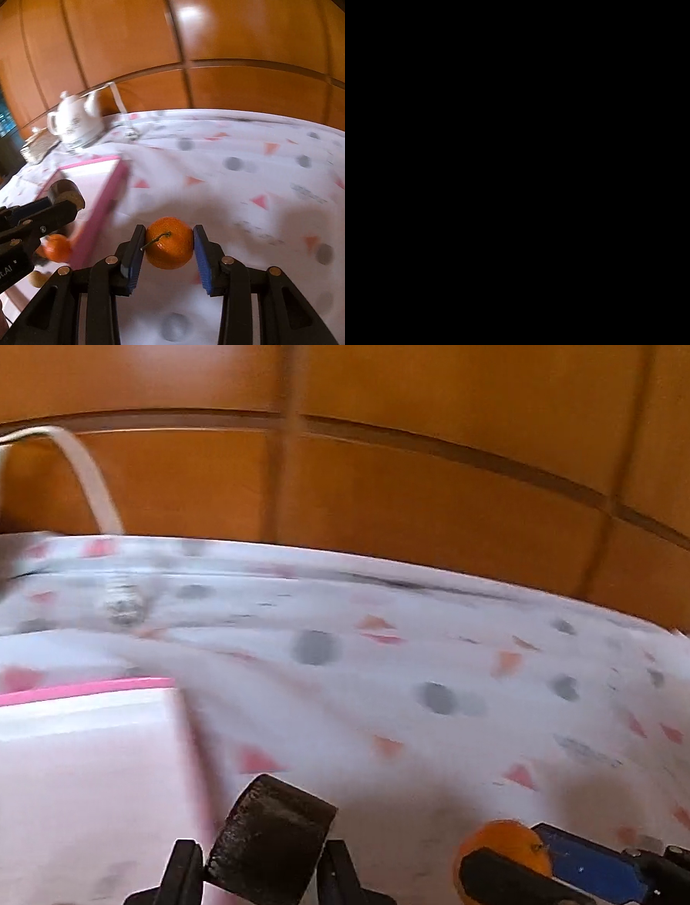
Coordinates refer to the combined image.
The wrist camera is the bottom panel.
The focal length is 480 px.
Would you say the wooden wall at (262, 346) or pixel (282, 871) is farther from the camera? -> the wooden wall at (262, 346)
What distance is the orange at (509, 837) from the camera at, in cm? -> 15.8 centimetres
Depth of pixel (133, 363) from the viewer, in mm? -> 370 millimetres
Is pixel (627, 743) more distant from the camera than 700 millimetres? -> no
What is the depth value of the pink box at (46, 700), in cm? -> 22.6 centimetres
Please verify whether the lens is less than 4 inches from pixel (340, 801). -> no
